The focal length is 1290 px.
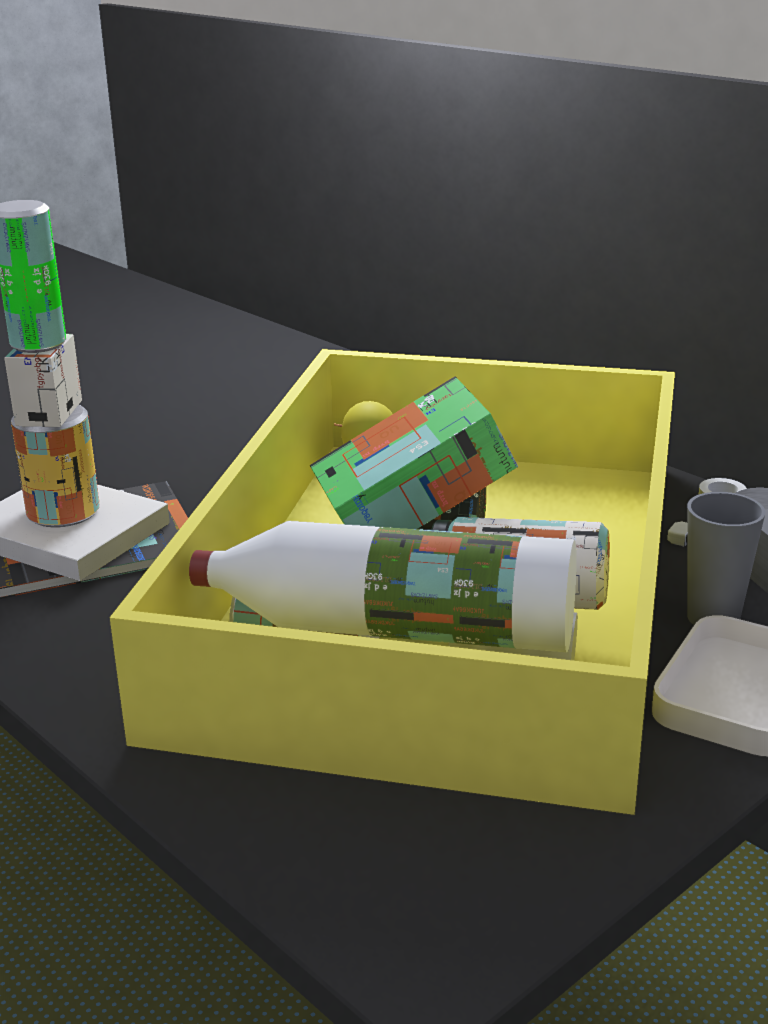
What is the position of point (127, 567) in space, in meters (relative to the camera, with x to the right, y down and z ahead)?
(-0.254, 0.055, 1.277)

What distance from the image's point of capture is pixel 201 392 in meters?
1.71

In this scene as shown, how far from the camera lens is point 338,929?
851 mm

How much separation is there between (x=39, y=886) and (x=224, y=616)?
854 millimetres

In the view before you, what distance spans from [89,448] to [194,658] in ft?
1.26

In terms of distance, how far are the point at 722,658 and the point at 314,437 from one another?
539mm

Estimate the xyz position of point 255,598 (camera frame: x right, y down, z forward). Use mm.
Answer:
(-103, 69, 1031)

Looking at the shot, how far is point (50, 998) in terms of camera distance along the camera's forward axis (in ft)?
5.45

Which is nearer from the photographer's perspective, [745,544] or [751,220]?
[745,544]

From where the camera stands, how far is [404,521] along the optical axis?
3.886 ft

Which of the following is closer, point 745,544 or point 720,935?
point 745,544

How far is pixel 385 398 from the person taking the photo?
58.70 inches

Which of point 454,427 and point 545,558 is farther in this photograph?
point 454,427

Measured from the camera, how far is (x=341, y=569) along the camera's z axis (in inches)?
39.47

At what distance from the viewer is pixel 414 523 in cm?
118.8

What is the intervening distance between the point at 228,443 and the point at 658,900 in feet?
2.76

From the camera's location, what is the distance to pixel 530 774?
95.2cm

